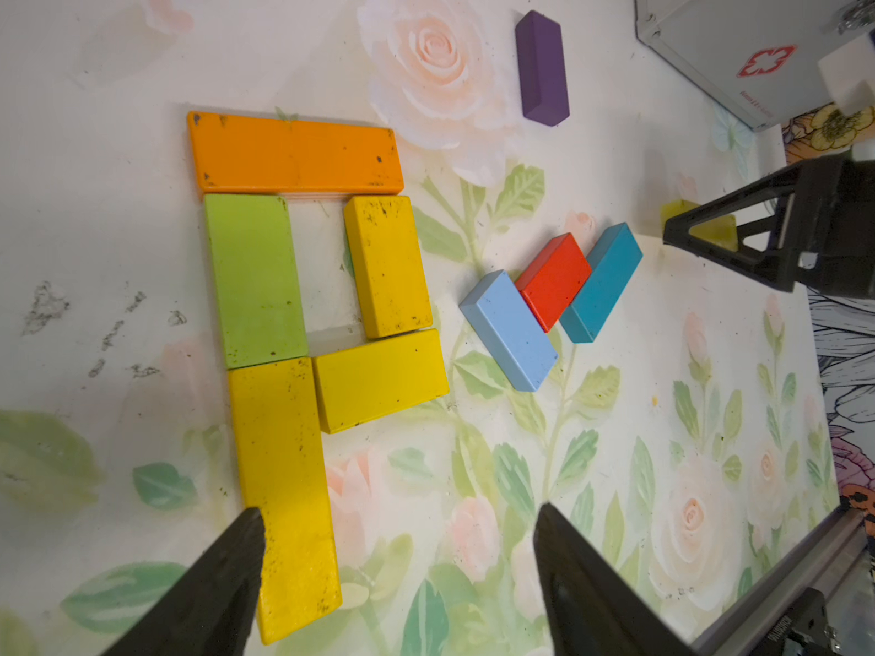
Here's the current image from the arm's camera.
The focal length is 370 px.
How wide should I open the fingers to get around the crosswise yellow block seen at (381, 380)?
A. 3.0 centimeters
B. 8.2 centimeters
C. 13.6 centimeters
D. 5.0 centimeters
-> A. 3.0 centimeters
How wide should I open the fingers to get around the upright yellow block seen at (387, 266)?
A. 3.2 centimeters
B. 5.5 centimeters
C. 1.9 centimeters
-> A. 3.2 centimeters
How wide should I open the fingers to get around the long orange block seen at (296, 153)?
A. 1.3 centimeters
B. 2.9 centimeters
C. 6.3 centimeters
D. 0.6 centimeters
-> B. 2.9 centimeters
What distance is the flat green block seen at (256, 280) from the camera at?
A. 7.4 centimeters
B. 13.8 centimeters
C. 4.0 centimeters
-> B. 13.8 centimeters
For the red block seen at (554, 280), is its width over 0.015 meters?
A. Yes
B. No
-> A. Yes
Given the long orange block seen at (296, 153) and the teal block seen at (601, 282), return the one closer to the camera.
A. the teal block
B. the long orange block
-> B. the long orange block
